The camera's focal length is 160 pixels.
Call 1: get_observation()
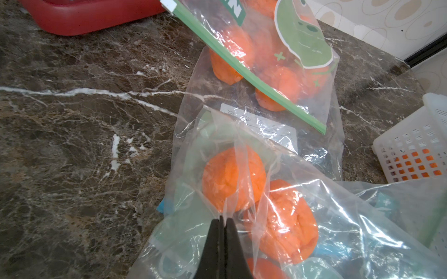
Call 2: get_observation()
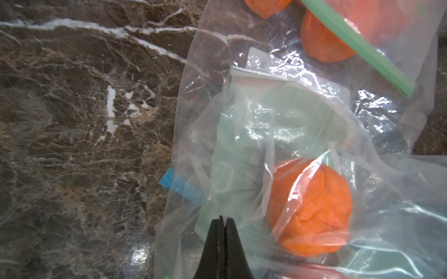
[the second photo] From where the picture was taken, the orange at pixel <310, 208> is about 0.10 metres away.
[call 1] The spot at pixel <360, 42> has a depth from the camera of 0.53 metres.
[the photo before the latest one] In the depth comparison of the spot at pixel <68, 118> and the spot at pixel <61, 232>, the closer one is the spot at pixel <61, 232>.
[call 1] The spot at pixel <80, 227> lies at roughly 0.14 metres from the camera.
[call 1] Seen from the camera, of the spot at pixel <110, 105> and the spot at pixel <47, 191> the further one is the spot at pixel <110, 105>.
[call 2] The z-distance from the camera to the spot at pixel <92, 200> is 0.12 metres.
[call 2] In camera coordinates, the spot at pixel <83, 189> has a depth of 0.12 metres.
